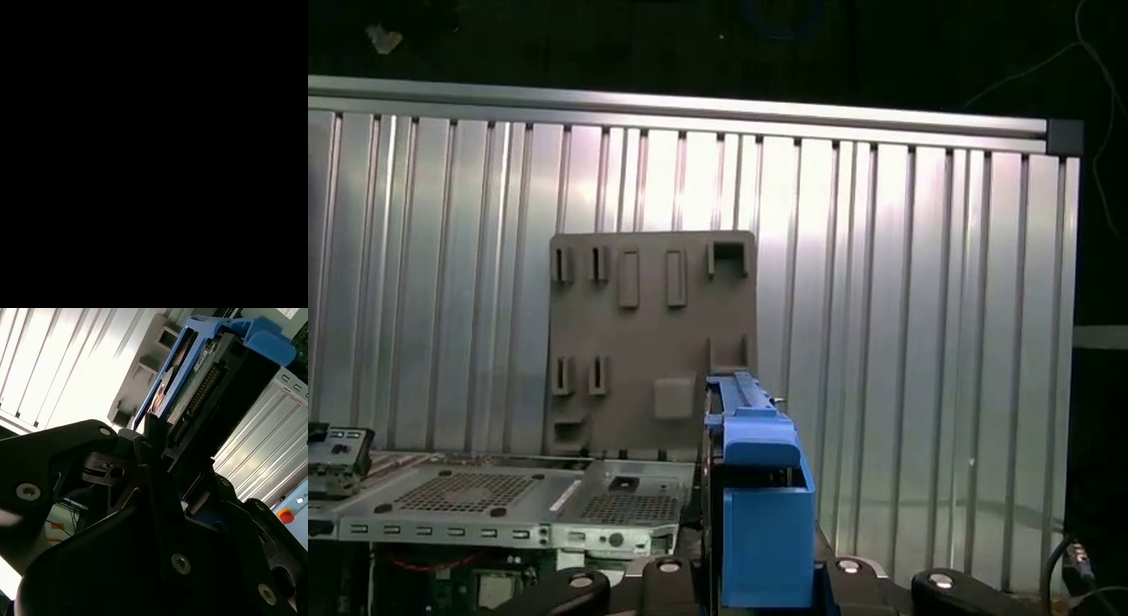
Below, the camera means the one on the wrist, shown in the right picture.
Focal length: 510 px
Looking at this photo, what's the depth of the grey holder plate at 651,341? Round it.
Around 51 cm.

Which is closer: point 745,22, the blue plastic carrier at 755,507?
Closer: the blue plastic carrier at 755,507

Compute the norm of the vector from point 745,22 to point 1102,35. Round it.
About 95 cm apart.

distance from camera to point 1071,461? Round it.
That's 130 cm.

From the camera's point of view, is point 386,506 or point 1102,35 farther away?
I think point 1102,35.

